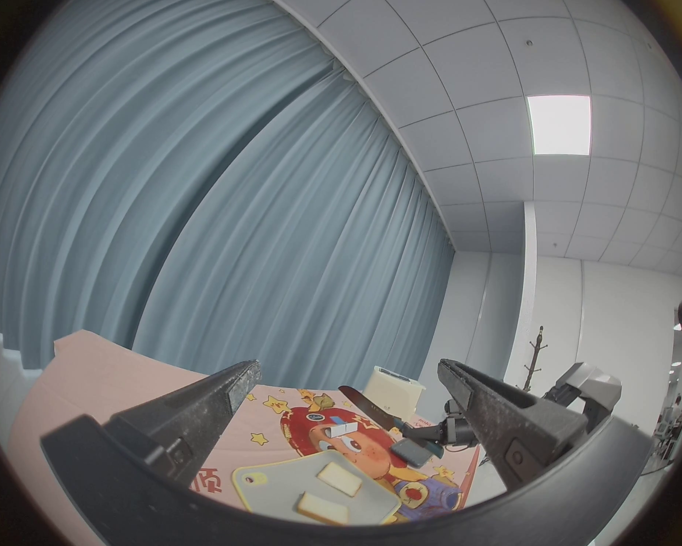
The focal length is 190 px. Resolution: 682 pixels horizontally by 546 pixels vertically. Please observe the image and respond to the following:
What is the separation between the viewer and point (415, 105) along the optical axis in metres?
1.289

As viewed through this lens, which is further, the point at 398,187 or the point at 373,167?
the point at 398,187

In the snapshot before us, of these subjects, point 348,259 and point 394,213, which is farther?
point 394,213

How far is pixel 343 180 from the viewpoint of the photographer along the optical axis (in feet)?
4.240

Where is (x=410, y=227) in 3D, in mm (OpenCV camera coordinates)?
(745, -483, 1960)

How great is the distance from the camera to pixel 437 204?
230.4 cm

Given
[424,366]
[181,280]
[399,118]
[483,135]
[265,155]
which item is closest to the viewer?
[181,280]

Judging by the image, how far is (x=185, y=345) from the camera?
0.719 metres

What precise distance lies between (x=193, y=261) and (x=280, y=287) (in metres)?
0.483

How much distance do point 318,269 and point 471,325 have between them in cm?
251.0

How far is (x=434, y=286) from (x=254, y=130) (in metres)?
2.641

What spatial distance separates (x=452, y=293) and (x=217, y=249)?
3.149 meters

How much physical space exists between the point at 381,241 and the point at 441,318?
194.0 centimetres

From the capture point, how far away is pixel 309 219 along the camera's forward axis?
116.5 centimetres

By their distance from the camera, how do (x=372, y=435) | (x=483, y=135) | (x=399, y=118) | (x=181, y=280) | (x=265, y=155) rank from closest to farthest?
(x=372, y=435) → (x=181, y=280) → (x=265, y=155) → (x=483, y=135) → (x=399, y=118)

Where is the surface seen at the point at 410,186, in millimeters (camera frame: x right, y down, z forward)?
(758, -947, 1913)

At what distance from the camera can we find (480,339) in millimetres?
2254

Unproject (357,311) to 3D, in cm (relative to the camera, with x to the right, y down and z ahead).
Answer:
(13.4, 31.3, 152.5)

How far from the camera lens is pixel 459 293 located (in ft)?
9.010

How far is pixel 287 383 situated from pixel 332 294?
67.5 centimetres

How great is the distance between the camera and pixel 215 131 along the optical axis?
2.271 feet

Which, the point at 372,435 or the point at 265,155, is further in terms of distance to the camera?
the point at 265,155

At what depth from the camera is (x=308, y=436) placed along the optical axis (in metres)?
0.372
